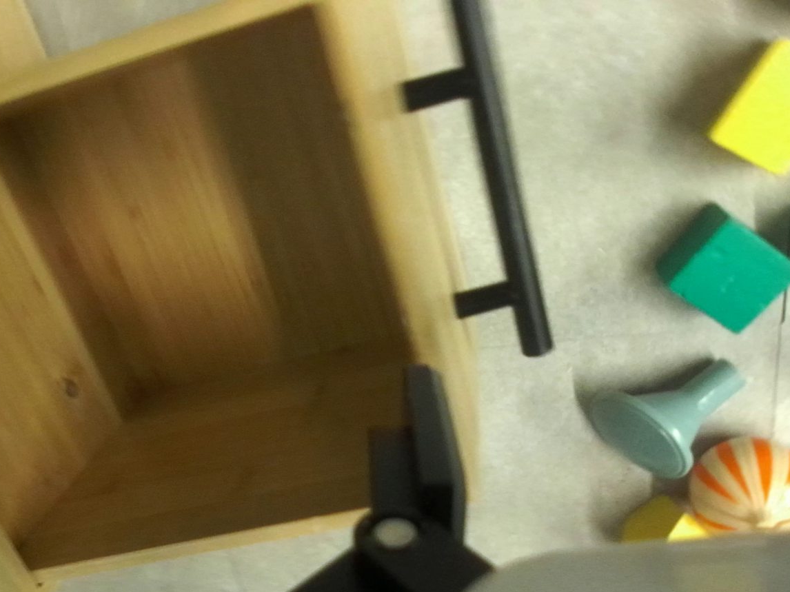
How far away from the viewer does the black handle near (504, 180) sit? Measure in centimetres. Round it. 25
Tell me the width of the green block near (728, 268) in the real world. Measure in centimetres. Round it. 5
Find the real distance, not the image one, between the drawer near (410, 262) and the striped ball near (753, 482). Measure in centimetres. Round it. 23
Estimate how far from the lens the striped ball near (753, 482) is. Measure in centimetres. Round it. 34
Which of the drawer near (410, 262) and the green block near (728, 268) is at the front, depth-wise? drawer
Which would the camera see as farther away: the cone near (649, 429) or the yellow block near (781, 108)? cone
